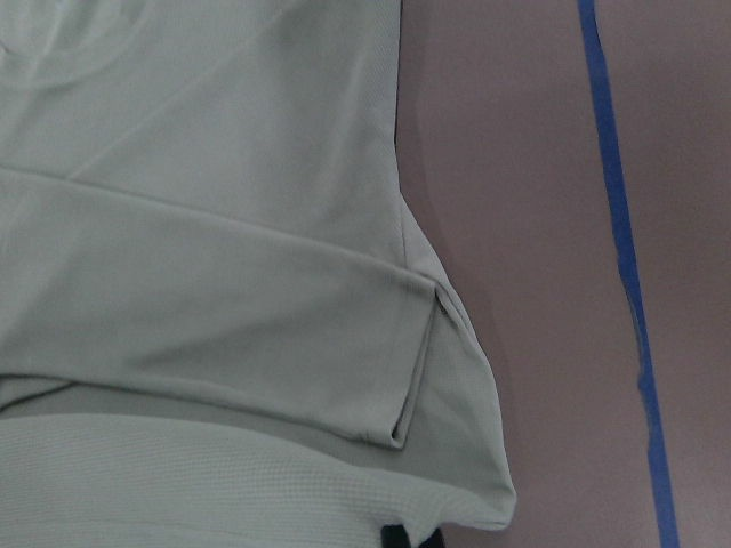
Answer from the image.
Tell me whether point <51, 168> is closer to the camera than point <693, 362>. No
Tell me whether point <193, 359> is closer to the camera than point <645, 125>. No
Could you estimate how far point <410, 228> is from the camera, in millimeters? Roughly is fine. Digits only. 332
how far apart point <707, 343> and point <193, 359>
Measure in millimeters. Roughly is fine. Digits only. 306
Estimate the real-world distance between point <410, 228> and point <645, 125>. Measure in millimeters. Roughly is fine. Digits only. 144
How much distance separates the camera from point <611, 303>, in millimeters? Roughly is fine. Digits only. 305
